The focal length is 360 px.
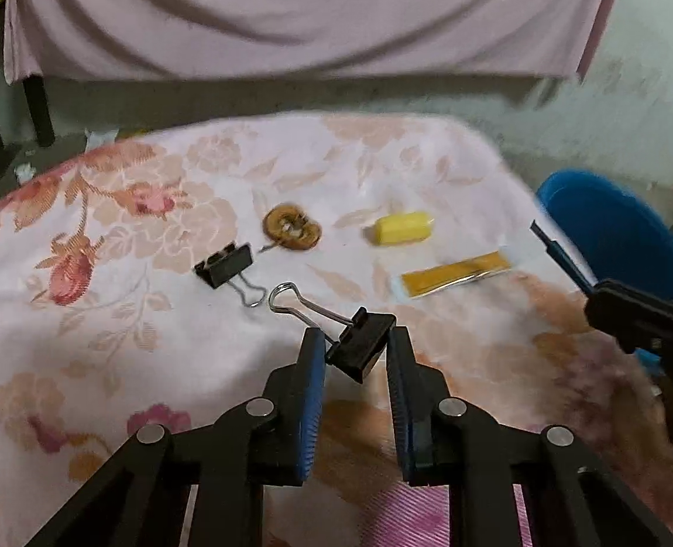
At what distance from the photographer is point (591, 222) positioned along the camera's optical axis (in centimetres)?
39.0

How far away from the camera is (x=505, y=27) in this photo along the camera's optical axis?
76.6 centimetres

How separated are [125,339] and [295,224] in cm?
10.4

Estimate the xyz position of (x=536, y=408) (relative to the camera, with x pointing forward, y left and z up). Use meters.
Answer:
(0.128, -0.083, -0.059)

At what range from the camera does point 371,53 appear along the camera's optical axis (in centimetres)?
82.2

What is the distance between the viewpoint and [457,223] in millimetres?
205

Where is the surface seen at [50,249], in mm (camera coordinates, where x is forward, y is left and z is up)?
(142, 148, 9)

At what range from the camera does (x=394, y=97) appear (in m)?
1.038

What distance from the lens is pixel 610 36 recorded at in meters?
0.806

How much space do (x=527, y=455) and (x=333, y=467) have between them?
0.208 ft

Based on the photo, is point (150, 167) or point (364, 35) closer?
point (150, 167)

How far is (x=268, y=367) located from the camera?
0.424 ft

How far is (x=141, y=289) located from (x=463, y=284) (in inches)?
6.10

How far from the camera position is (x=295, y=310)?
155mm

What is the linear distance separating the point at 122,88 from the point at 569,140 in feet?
5.549

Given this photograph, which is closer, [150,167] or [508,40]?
[150,167]

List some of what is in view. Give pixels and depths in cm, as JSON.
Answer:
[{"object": "black binder clip", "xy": [360, 343], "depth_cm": 12.2}, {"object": "flat yellow sachet", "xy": [459, 275], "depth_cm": 18.1}, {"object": "floral-covered table", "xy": [57, 379], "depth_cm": 10.0}, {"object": "yellow wrapped block", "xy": [402, 227], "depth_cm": 19.2}]

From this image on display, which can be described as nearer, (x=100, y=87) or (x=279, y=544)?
(x=279, y=544)
